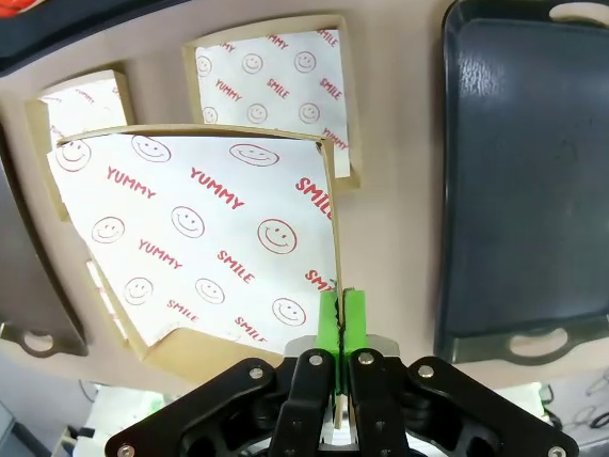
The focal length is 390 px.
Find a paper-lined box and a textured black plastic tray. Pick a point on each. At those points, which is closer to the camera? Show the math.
Paper-lined box: at (277, 73), depth ≈ 30.9 cm
Textured black plastic tray: at (31, 306), depth ≈ 46.4 cm
Comparison: 30.9 < 46.4
Answer: paper-lined box
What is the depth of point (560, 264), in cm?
37.8
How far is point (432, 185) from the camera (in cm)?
35.1
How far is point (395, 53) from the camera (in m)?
0.298
